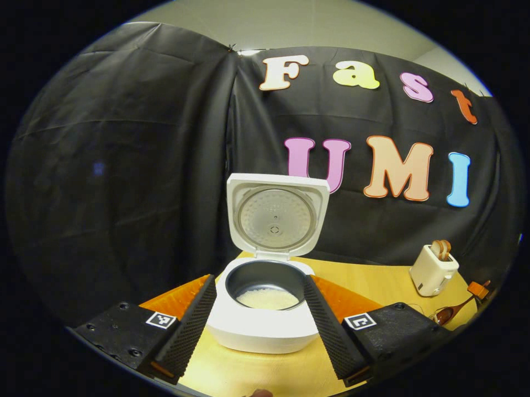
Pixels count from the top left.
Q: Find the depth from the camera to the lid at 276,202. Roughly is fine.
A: Close to 38 centimetres.
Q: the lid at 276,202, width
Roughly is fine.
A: Just about 22 centimetres.
